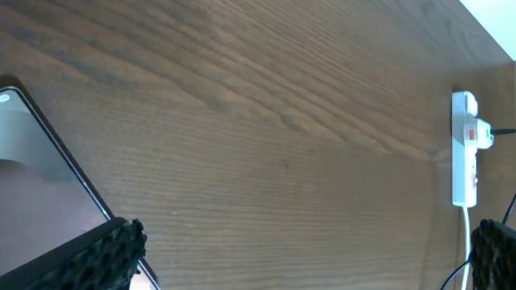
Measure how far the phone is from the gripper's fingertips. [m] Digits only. 0.178
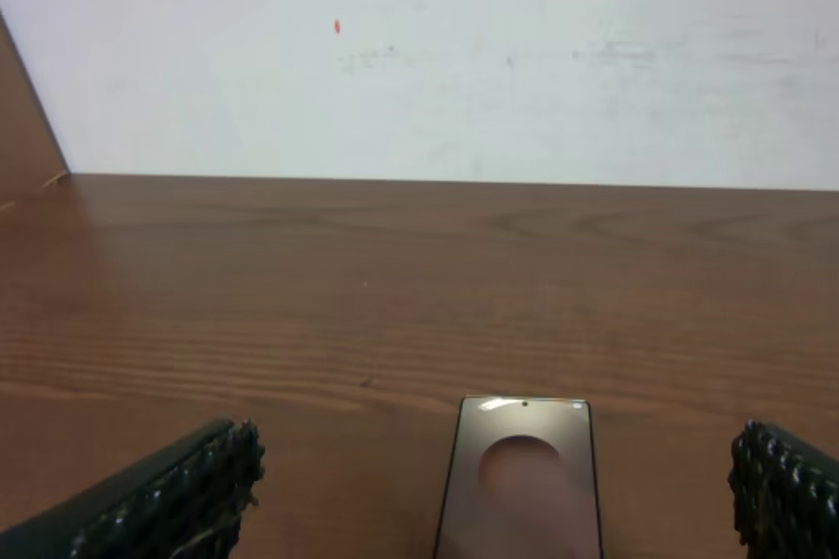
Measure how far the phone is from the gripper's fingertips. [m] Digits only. 0.195
